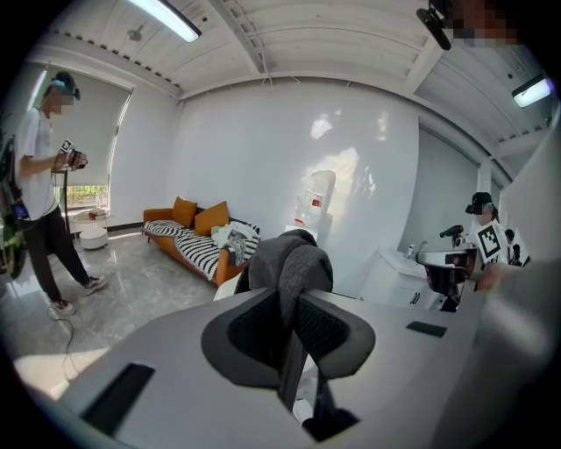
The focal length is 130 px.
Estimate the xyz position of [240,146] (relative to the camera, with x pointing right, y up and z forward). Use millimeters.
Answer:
(-534, 1021, 1531)

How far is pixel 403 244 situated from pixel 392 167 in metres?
0.875

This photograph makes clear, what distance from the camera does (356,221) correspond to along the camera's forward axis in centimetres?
131.7

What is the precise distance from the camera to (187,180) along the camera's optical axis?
71.92 inches

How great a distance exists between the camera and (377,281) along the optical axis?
3.699 feet

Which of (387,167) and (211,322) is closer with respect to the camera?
(211,322)

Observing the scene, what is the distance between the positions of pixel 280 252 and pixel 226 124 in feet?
7.166

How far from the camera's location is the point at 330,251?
143.1cm

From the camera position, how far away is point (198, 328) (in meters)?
0.052

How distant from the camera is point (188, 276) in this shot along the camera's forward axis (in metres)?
1.241

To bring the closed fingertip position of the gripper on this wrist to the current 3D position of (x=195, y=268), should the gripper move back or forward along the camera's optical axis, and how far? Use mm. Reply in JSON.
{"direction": "forward", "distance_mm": 1005}

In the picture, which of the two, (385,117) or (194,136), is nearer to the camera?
(385,117)

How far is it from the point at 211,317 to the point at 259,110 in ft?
6.729

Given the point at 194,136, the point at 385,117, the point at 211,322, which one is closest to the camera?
the point at 211,322

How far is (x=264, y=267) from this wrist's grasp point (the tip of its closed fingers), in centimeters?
2.8

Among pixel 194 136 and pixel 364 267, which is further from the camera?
pixel 194 136

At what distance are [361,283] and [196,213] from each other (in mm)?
2378

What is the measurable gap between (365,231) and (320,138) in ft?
3.755

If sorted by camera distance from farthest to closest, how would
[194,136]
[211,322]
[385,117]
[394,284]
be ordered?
[194,136] → [385,117] → [394,284] → [211,322]

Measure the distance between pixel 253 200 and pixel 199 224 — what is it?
76.5 centimetres

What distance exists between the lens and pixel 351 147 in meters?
1.217

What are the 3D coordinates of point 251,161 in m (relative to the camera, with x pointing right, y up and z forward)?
(-0.379, 0.778, 1.526)

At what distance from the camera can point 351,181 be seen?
1276 millimetres

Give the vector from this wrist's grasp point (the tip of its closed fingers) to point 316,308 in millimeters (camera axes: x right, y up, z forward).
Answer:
(15, -2, -32)

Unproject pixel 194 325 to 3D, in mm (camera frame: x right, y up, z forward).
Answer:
(-47, -55, 53)

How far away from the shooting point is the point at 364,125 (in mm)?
1130

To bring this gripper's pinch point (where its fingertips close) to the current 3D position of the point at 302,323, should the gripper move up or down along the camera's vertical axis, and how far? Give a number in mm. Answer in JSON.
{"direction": "down", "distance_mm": 25}
